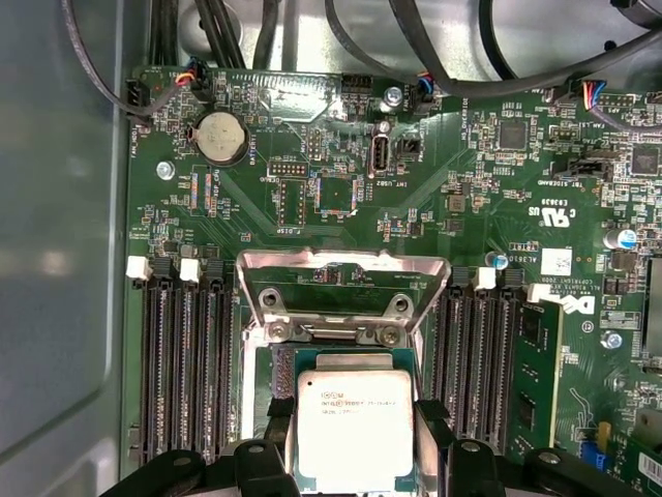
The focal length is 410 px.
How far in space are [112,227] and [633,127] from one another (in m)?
0.216

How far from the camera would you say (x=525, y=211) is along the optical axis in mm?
175

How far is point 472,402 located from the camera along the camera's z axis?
175 millimetres

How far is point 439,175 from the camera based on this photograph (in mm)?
174

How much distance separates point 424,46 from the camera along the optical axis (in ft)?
0.438

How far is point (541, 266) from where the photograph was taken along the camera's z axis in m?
0.176

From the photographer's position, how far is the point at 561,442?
0.179m

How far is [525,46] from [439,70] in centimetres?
7.1

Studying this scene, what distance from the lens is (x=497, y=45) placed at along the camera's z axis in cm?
17.5

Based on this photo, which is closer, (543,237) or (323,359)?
(323,359)

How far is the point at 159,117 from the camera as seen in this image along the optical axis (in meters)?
0.172

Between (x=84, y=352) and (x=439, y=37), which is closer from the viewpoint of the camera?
(x=84, y=352)

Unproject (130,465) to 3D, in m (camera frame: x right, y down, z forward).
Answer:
(-0.087, 0.092, 0.175)

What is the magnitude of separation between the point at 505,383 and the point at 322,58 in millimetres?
165

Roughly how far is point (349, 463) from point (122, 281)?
0.383ft

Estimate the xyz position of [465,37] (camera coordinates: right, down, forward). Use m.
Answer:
(0.061, -0.099, 0.185)

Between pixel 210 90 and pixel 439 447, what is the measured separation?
0.509 feet

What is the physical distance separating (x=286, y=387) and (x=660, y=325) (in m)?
0.160

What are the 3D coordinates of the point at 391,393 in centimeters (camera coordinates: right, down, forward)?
(2.0, 4.7, 13.8)

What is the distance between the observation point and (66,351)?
14.2 cm

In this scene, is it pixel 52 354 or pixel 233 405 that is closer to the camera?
pixel 52 354
